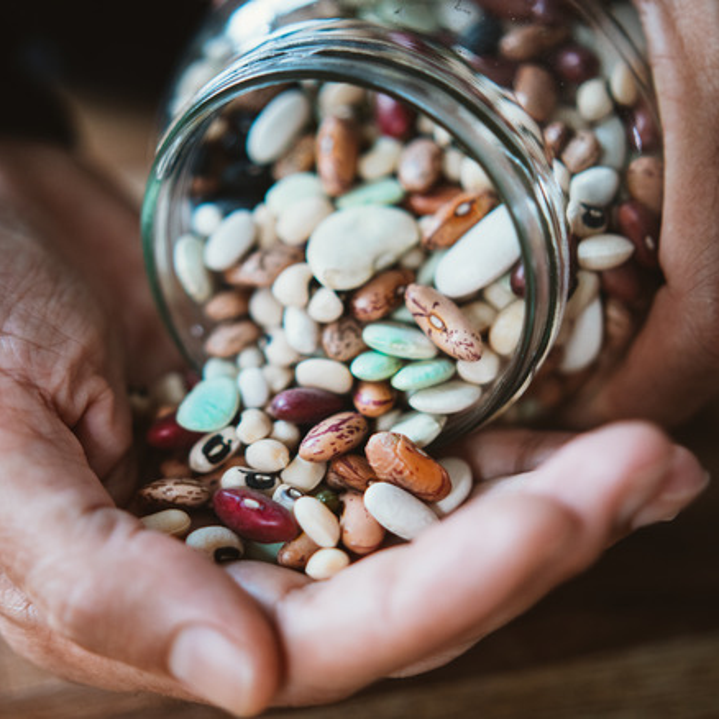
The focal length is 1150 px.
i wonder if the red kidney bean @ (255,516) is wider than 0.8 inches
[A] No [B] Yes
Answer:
A
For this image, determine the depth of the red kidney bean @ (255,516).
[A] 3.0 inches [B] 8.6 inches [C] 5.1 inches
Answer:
B
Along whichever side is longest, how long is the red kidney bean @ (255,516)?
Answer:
0.7 inches
